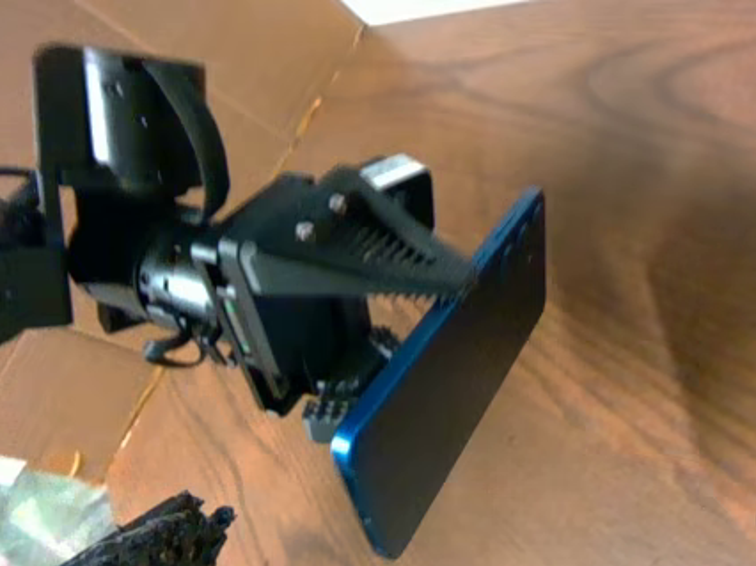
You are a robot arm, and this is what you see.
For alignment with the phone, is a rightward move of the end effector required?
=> Nope
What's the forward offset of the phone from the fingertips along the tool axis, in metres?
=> 0.092 metres
